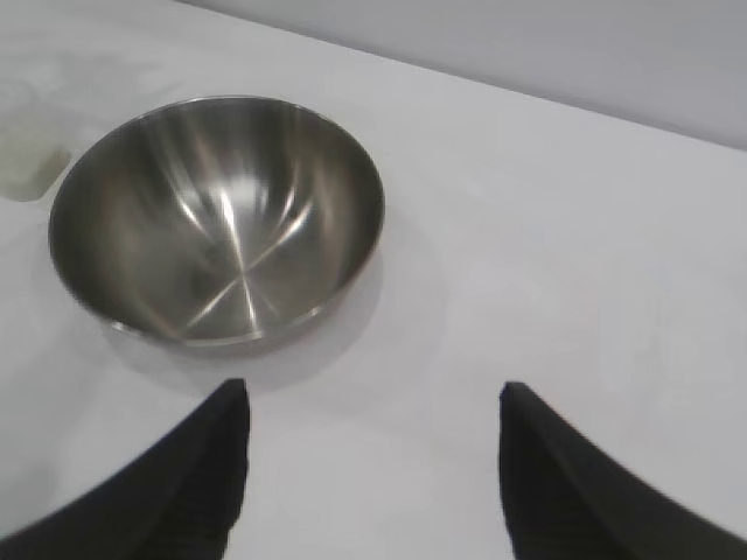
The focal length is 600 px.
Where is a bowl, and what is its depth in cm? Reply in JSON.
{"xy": [218, 218], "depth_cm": 37.4}
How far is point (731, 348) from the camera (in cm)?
33.0
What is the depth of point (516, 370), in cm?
32.1
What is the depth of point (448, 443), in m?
0.298
